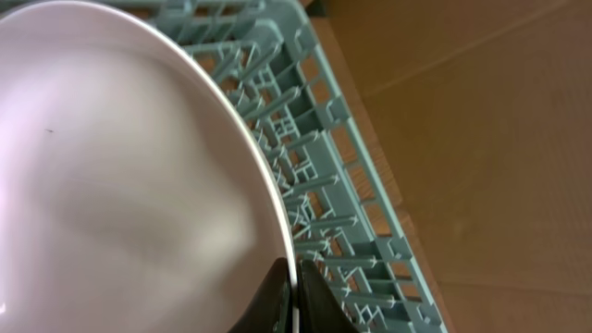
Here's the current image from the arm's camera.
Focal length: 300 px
In terms of distance from the camera, by what margin does the grey dish rack near (351, 213) exceed pixel (166, 221)?

24.7 centimeters

Find which of the white plate near (121, 166) and pixel (481, 282) lies farther from the camera.

pixel (481, 282)

Based on this photo, what's the distance between pixel (449, 53) and the grey dish rack near (351, 213)?

26.3 centimeters

which is nearer, pixel (139, 307) or pixel (584, 114)

pixel (139, 307)

Report the depth value at pixel (569, 254).

39.9 centimeters

Check whether the distance from the camera to pixel (449, 53) exceeds 61 centimeters. Return a boolean.

false

How far into the scene is pixel (41, 213), counting from the camera?

13.8 centimeters

